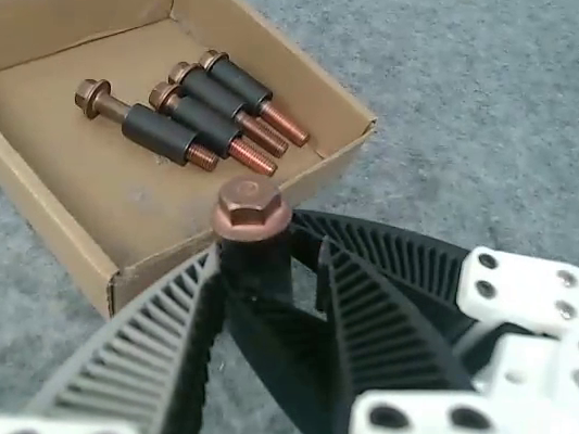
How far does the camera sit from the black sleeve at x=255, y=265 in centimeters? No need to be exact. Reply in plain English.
The range from the camera to the black sleeve at x=255, y=265 is 12cm.

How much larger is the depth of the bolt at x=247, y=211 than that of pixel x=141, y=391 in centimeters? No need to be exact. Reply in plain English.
From the viewpoint, the bolt at x=247, y=211 is farther than pixel x=141, y=391 by approximately 4cm.

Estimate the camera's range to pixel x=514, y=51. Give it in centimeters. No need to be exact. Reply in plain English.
The picture puts pixel x=514, y=51 at a depth of 42cm.

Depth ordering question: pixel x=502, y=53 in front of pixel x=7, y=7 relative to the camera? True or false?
False.

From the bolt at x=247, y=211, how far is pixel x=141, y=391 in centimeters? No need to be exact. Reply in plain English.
A string stretched from the bolt at x=247, y=211 to pixel x=141, y=391 would measure 5cm.

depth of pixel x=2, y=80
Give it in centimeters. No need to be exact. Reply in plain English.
The depth at pixel x=2, y=80 is 25cm.

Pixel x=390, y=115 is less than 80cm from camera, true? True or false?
True.

